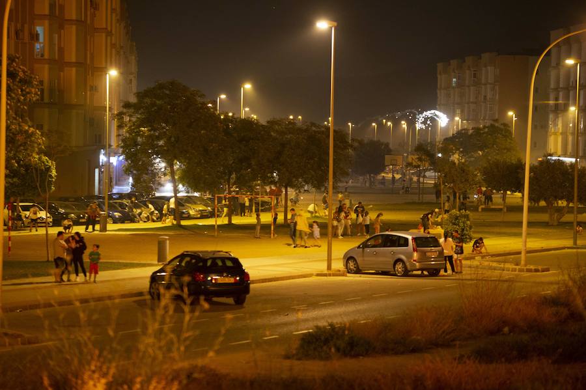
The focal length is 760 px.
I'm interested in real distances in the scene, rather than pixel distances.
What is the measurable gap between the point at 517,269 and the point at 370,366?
17684mm

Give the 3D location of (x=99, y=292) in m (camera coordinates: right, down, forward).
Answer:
(-5.17, 2.60, 20.25)

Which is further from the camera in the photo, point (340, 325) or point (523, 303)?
point (523, 303)

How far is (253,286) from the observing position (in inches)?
916

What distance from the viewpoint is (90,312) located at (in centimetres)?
1717

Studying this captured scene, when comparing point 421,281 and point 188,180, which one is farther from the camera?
point 188,180

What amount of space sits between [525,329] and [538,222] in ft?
141

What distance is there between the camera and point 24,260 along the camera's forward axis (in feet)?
91.7

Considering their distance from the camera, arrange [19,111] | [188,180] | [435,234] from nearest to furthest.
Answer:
[19,111] < [435,234] < [188,180]

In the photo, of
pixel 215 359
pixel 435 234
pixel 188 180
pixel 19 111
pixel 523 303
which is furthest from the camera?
pixel 188 180

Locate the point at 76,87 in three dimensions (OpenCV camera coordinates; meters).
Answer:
(-18.94, -9.40, 66.44)

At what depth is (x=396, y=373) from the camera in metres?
9.46

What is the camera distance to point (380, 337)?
12.1 m

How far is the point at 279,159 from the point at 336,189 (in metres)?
5.65

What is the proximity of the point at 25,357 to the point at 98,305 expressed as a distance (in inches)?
262

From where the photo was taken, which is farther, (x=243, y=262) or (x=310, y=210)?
(x=310, y=210)

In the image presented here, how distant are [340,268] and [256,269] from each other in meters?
3.18

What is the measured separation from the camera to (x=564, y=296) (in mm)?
16047

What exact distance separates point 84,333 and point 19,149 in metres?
12.0

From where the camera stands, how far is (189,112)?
139 feet

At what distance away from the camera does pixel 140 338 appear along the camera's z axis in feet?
42.7

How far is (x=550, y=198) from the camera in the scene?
165 ft

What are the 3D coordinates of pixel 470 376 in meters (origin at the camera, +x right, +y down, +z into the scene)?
(2.10, 2.15, 9.00)
